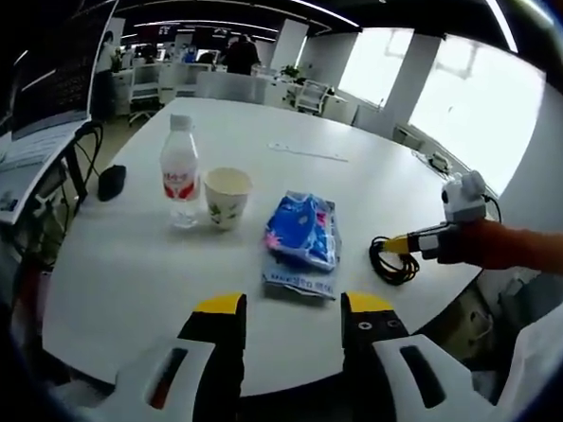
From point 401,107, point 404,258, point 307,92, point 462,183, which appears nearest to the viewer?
point 462,183

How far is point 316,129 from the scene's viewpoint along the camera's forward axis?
34.99 inches

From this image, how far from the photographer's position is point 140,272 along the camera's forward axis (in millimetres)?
213

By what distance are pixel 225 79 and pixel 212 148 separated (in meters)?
0.753

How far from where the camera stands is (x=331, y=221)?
0.369m

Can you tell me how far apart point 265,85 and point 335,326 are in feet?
4.023

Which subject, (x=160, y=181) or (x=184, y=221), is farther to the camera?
(x=160, y=181)

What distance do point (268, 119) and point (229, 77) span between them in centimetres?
46.9

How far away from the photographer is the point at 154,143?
45.8 centimetres

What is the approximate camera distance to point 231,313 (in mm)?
85

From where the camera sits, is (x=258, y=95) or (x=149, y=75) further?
(x=149, y=75)

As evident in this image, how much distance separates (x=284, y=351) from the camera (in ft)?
0.633

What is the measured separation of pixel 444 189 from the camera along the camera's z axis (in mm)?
230

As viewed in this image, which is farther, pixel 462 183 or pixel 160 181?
pixel 160 181

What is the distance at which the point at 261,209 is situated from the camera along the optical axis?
0.369 metres

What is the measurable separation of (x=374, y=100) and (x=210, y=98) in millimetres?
3270

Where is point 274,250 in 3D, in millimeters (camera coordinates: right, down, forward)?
(-11, 57, 288)

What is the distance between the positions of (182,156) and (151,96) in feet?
9.460

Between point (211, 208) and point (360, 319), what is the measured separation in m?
0.252

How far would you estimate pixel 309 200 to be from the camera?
1.130 feet

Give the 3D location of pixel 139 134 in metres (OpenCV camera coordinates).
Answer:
(-0.447, -0.233, 0.477)

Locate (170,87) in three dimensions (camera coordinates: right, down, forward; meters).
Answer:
(-1.591, -1.704, 2.086)

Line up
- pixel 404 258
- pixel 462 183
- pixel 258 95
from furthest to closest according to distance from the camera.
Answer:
1. pixel 258 95
2. pixel 404 258
3. pixel 462 183
